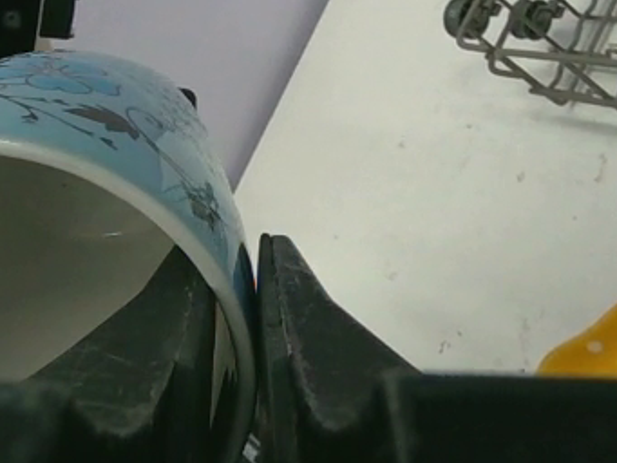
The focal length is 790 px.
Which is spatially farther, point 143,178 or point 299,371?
point 143,178

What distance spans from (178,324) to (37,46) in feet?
0.901

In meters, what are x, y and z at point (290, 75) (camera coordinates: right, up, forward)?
(-0.022, 0.180, 0.890)

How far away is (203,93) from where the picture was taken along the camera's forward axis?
83.8 centimetres

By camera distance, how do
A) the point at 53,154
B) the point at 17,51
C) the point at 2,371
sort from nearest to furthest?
the point at 53,154, the point at 2,371, the point at 17,51

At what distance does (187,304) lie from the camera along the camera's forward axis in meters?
0.104

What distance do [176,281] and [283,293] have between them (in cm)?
1.6

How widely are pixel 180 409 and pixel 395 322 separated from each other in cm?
53.4

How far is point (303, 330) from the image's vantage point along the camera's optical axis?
96 millimetres

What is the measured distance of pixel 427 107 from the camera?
2.191 feet

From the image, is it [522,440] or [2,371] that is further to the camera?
[2,371]

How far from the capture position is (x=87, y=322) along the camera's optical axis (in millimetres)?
177

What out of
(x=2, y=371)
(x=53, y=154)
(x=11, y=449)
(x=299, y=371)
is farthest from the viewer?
(x=2, y=371)

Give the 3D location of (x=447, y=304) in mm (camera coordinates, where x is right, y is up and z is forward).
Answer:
(97, -50, 570)

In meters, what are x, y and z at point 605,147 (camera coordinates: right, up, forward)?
(0.191, 0.055, 0.519)

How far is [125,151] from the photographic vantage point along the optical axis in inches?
4.46

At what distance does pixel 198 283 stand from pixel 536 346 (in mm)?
425

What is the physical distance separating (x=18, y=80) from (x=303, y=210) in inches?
24.67

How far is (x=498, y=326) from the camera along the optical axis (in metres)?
0.531

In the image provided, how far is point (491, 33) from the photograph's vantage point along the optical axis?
2.083 feet

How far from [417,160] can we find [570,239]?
0.563 feet

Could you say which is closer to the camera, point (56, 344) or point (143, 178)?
point (143, 178)

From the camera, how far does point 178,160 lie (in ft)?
0.407
